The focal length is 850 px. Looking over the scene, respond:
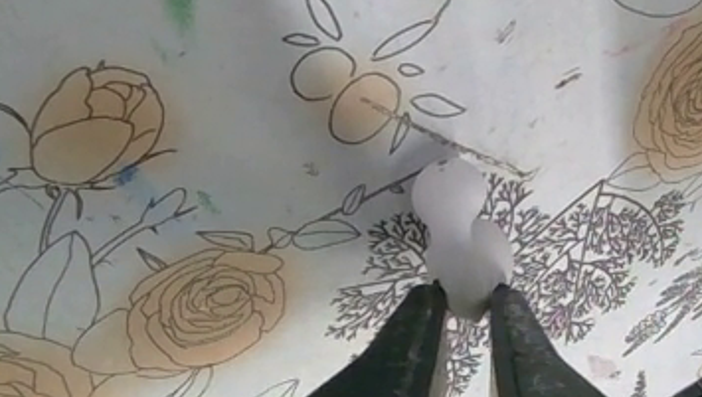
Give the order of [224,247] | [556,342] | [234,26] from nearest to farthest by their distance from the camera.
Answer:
[234,26] < [224,247] < [556,342]

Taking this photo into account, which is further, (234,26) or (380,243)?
(380,243)

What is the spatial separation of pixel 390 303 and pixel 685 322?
9.6 centimetres

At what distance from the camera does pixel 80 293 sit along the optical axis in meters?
0.133

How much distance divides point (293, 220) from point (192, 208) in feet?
0.056

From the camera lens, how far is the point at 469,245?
0.506ft

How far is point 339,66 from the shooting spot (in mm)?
127

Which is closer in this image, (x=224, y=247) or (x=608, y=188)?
(x=224, y=247)

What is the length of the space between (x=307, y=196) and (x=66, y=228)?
0.117ft

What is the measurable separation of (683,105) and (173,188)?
0.100m

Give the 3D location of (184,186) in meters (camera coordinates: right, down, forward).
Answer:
(-0.024, -0.002, 0.129)

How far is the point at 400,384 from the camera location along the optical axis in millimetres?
95

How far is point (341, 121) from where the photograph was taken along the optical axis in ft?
0.438

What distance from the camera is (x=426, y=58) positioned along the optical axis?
0.436 ft

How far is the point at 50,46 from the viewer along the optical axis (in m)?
0.110

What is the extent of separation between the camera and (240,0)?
0.116 m

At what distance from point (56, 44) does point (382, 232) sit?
0.063 m

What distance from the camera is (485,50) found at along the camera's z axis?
136 mm

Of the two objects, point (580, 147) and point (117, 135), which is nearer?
point (117, 135)

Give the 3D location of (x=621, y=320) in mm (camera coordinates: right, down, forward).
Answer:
(66, 30, 200)

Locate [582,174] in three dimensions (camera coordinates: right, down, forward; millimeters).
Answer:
(46, -5, 163)

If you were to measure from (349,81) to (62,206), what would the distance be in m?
0.044

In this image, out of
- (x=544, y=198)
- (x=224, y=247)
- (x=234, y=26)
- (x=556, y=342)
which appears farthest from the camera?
(x=556, y=342)
